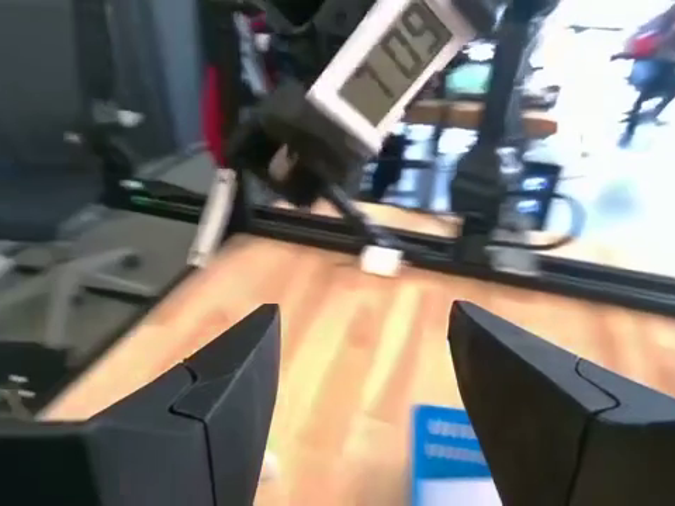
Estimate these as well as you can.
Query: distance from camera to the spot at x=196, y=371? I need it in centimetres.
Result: 7.1 centimeters
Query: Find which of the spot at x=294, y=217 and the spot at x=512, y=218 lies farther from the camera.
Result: the spot at x=294, y=217
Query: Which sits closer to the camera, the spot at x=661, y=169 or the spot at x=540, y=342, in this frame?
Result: the spot at x=540, y=342
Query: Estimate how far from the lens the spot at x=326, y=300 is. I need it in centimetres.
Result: 59.2 centimeters
